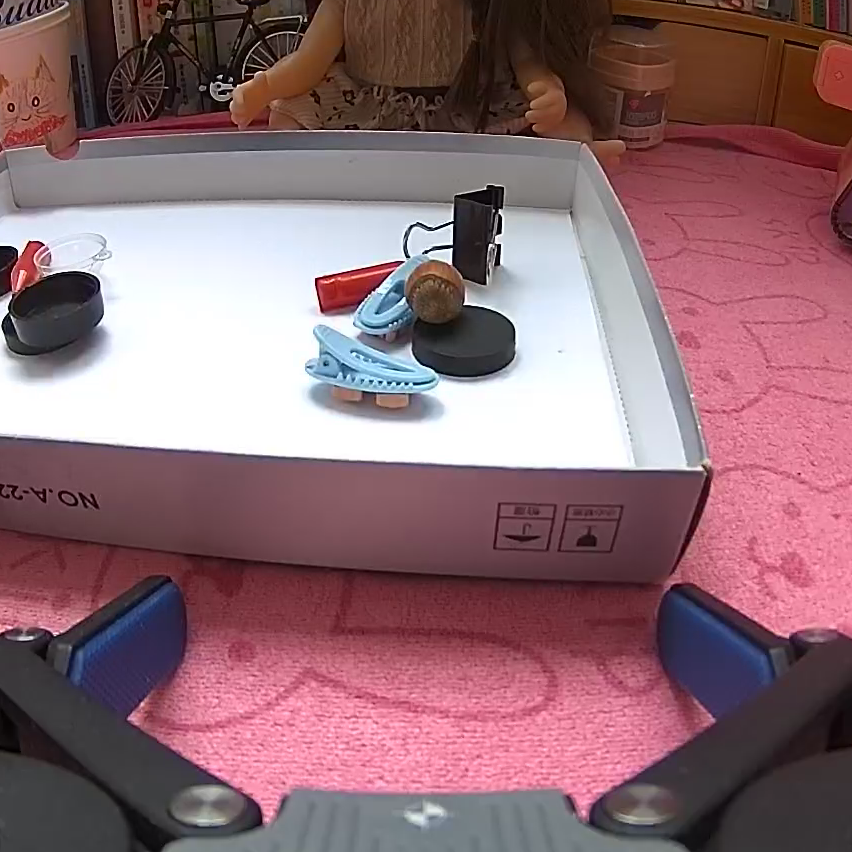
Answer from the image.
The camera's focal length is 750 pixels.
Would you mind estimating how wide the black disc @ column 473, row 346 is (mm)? about 32 millimetres
